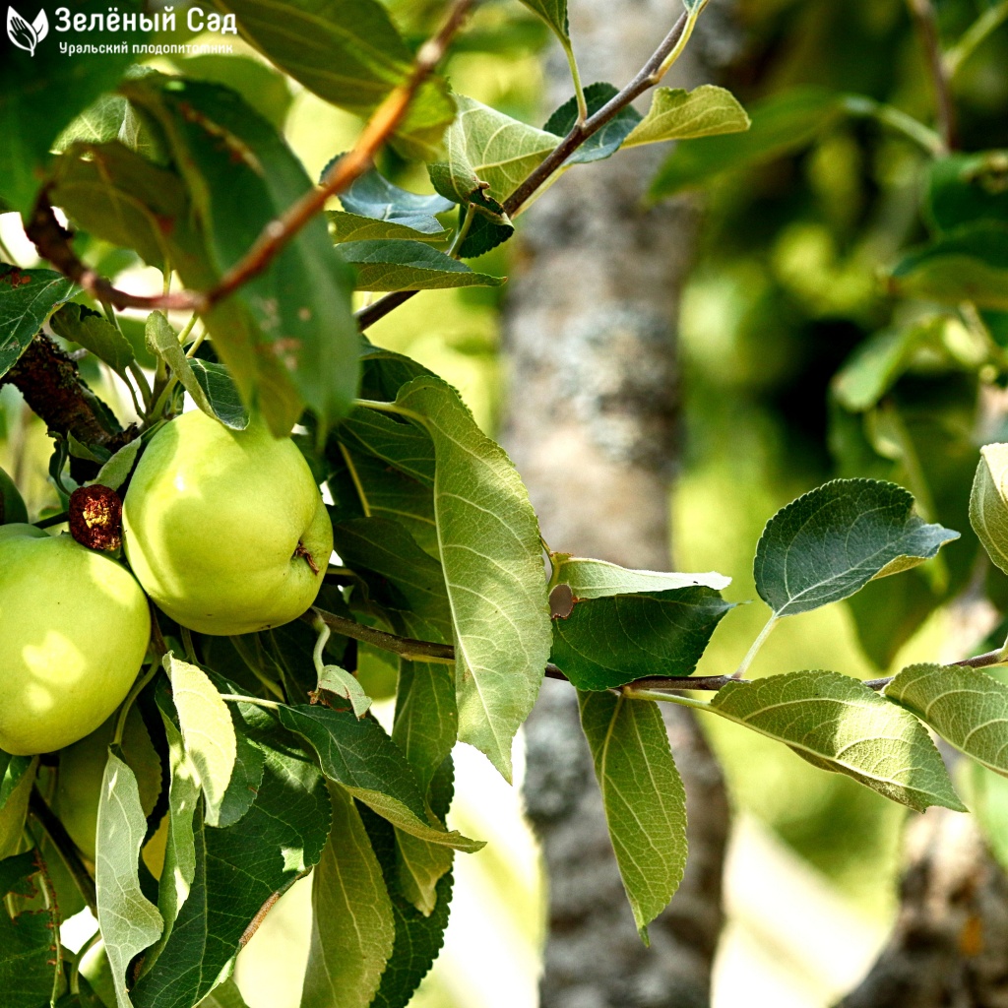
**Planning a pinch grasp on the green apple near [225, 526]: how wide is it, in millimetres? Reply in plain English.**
The green apple near [225, 526] is approximately 65 mm in width.

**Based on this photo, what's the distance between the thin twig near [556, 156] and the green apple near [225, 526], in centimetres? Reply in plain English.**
The thin twig near [556, 156] and the green apple near [225, 526] are 16.0 cm apart.

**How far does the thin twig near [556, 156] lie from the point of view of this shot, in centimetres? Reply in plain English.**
The depth of the thin twig near [556, 156] is 53.8 cm.

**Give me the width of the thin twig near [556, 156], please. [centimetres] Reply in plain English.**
The thin twig near [556, 156] is roughly 0.5 cm across.

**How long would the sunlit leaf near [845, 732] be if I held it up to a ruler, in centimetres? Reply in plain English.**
The longest side of the sunlit leaf near [845, 732] is approximately 7.8 cm.

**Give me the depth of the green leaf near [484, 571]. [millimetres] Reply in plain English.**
In camera coordinates, the green leaf near [484, 571] has a depth of 497 mm.

